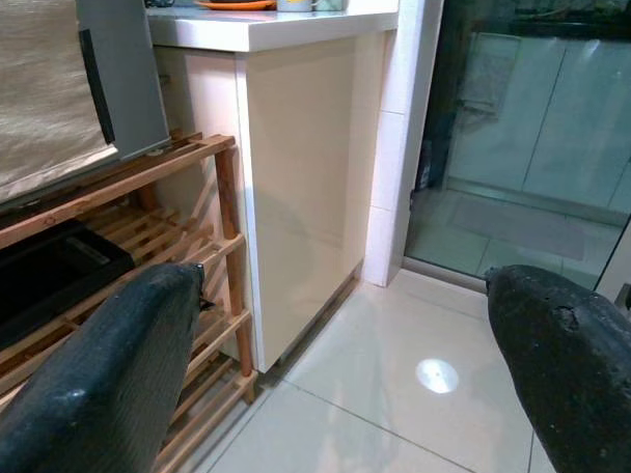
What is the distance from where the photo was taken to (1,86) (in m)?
0.39

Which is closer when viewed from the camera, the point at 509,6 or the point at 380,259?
the point at 509,6

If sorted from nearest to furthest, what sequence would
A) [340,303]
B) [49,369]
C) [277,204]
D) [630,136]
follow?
1. [49,369]
2. [277,204]
3. [630,136]
4. [340,303]

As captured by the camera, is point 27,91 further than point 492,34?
No

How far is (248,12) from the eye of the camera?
0.83m

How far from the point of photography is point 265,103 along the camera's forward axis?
65.5cm

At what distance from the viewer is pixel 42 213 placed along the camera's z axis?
0.44 m

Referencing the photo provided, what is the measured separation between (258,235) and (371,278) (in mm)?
597

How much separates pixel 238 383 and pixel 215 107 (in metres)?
0.58

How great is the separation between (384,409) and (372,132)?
2.111 ft

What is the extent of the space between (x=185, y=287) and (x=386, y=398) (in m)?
0.94

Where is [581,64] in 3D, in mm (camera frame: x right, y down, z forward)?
(599, -387, 937)

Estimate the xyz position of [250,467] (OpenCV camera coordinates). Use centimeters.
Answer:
(-12.8, 45.5, 82.3)

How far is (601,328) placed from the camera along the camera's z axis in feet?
0.22

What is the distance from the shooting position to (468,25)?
3.300ft

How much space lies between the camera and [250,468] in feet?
2.70

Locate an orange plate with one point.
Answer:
(243,5)

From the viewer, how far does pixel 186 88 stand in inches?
25.80
